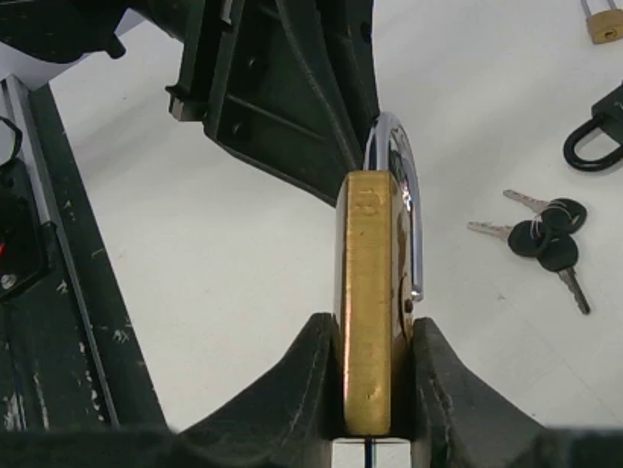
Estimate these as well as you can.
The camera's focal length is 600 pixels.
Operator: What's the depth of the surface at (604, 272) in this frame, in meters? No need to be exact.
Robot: 0.36
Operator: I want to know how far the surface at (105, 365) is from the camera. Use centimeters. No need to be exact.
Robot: 49
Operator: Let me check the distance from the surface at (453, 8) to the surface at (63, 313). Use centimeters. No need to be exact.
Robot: 45
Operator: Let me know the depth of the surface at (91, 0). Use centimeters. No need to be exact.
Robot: 32
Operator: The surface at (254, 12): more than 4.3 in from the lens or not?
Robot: yes
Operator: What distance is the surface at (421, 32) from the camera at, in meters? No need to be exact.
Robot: 0.57
